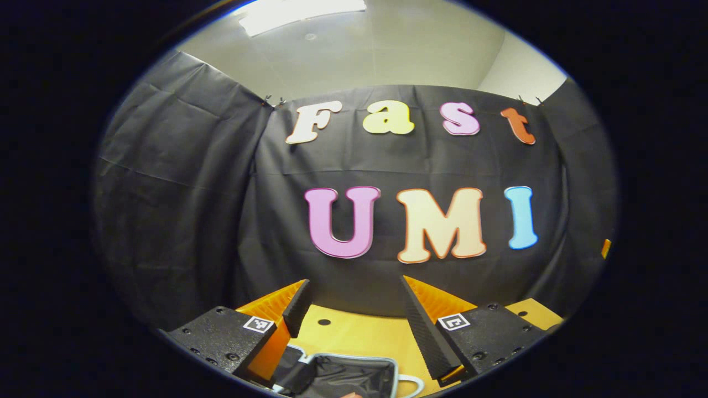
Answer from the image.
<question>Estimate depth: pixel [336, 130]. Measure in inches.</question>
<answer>About 28.6 inches</answer>
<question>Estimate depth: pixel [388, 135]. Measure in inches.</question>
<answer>About 25.2 inches</answer>
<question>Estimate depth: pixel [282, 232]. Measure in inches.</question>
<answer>About 27.8 inches</answer>
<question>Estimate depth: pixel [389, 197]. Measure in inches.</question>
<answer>About 23.1 inches</answer>
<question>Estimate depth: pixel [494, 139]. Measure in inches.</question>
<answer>About 19.9 inches</answer>
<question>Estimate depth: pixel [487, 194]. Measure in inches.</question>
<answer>About 18.9 inches</answer>
